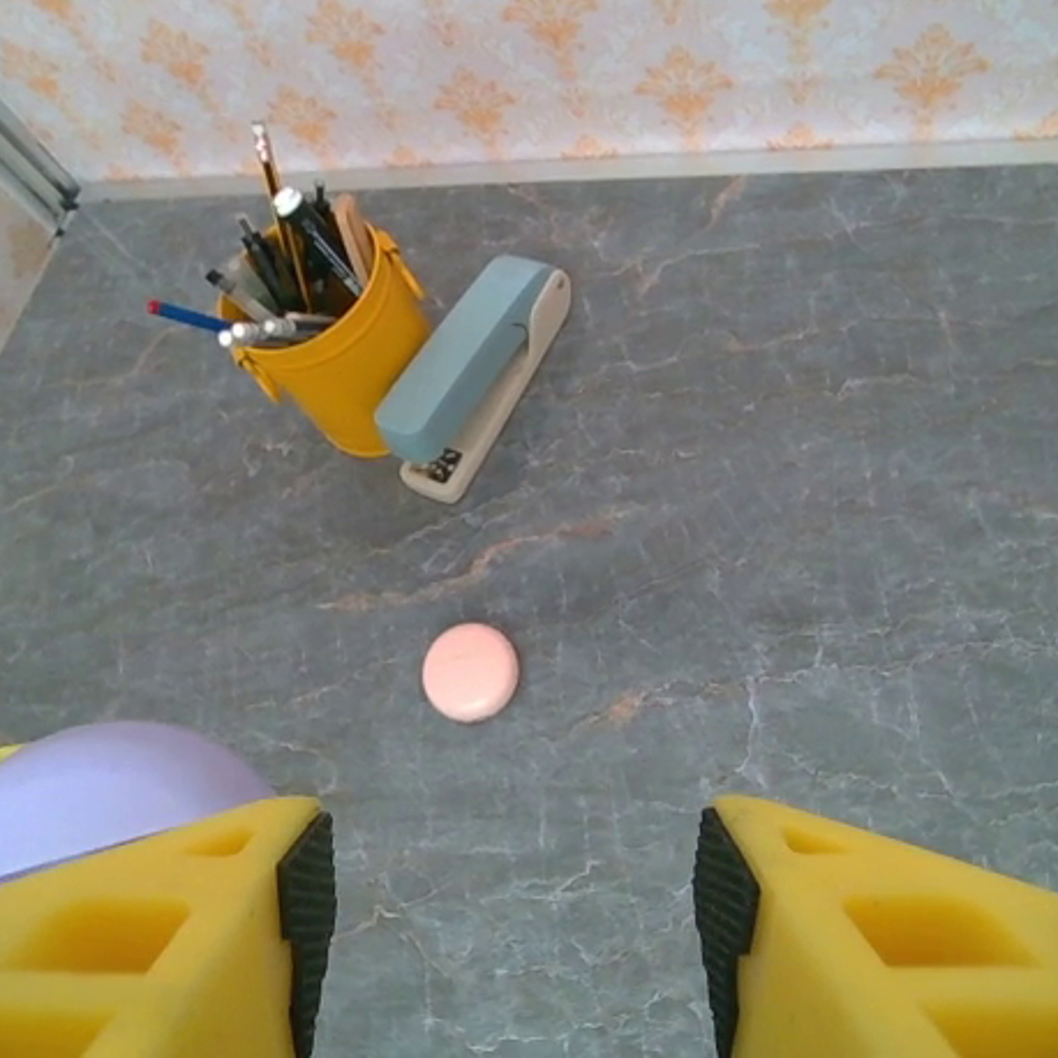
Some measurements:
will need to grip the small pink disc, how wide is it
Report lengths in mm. 48mm.
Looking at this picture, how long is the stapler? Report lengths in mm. 146mm.
